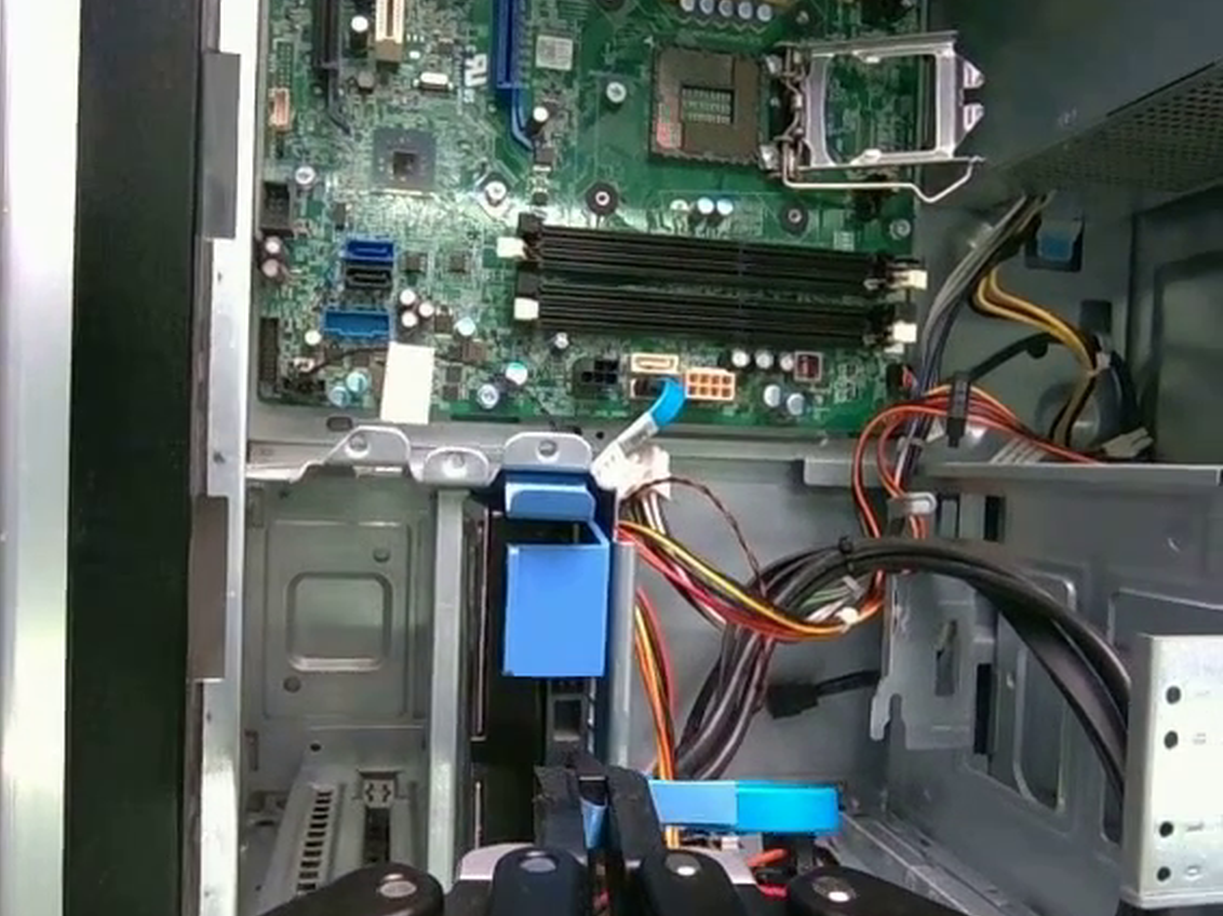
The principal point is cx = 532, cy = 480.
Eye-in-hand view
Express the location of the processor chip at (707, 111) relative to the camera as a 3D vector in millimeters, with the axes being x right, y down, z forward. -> (67, -140, 323)
